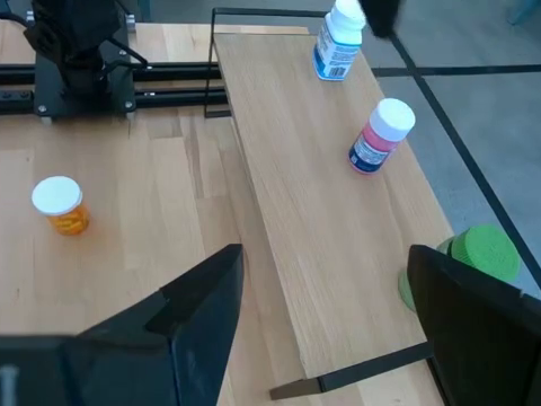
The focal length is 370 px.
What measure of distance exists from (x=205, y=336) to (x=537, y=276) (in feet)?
5.75

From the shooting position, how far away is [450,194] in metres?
1.53

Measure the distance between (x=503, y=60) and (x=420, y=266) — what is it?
2663 millimetres

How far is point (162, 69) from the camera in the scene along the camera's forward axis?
1.880ft

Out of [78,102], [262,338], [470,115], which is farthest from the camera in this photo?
[470,115]

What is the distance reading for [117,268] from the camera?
0.43 meters

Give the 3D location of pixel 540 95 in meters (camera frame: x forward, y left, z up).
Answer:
(2.053, -1.607, 0.641)

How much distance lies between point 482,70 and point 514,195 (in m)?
0.88

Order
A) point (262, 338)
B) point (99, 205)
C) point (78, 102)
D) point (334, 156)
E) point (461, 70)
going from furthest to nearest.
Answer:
point (461, 70) > point (78, 102) > point (99, 205) > point (262, 338) > point (334, 156)

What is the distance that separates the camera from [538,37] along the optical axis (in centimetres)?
239.4

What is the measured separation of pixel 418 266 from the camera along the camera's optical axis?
0.09 meters

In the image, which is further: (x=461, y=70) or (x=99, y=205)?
(x=461, y=70)

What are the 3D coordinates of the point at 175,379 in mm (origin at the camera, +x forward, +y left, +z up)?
(62, 16, -30)

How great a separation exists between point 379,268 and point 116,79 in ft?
1.47

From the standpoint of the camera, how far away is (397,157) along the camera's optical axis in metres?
0.40

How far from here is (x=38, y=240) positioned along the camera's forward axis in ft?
1.41

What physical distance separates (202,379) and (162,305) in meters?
0.02

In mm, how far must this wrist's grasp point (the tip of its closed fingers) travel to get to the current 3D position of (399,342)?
228

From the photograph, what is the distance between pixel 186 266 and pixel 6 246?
7.89 inches

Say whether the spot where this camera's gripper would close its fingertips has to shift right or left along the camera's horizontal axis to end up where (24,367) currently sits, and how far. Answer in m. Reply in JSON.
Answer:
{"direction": "left", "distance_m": 0.040}

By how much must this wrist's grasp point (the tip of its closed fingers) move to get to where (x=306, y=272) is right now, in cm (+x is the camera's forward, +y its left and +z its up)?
(20.5, -1.5, -4.2)

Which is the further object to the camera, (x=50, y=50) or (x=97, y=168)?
(x=97, y=168)

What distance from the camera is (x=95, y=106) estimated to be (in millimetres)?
506

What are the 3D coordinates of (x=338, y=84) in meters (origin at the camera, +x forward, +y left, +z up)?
(0.441, -0.084, 0.146)

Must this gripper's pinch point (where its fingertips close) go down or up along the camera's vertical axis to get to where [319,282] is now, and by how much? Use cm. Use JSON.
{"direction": "down", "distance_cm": 5.1}

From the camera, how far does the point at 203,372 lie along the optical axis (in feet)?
0.25

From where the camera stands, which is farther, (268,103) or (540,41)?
(540,41)
